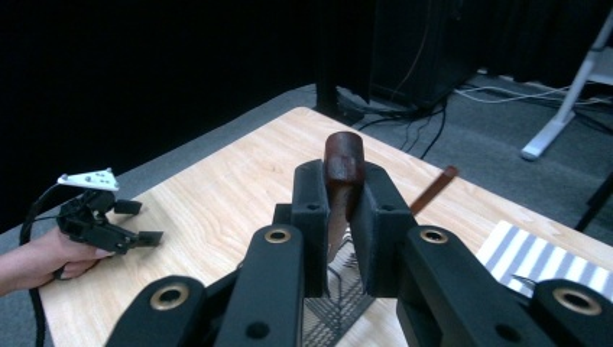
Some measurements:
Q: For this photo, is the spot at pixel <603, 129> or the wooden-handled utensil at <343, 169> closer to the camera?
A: the wooden-handled utensil at <343, 169>
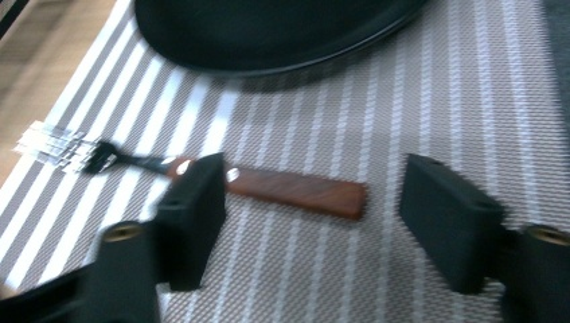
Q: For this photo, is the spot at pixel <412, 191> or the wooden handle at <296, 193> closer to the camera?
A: the spot at pixel <412, 191>
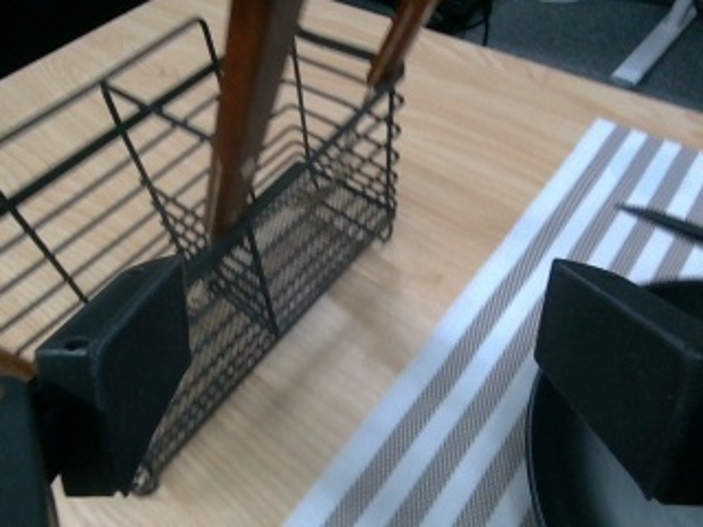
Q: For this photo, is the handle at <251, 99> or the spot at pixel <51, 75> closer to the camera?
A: the handle at <251, 99>
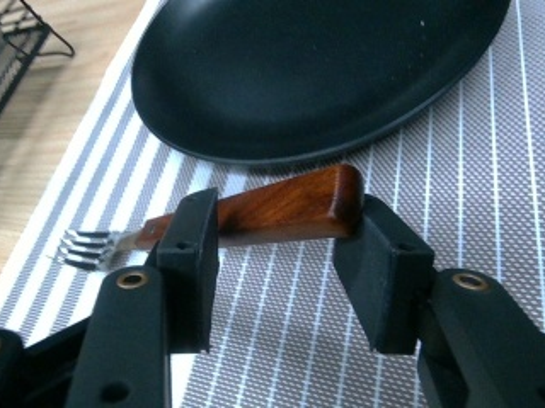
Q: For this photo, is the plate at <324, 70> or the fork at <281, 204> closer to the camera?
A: the fork
